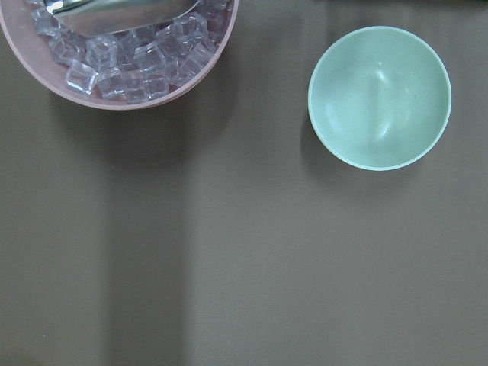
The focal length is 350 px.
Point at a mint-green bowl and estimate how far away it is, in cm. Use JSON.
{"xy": [380, 87], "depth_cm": 38.2}
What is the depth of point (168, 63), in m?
0.331
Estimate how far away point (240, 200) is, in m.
0.389
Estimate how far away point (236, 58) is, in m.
0.385
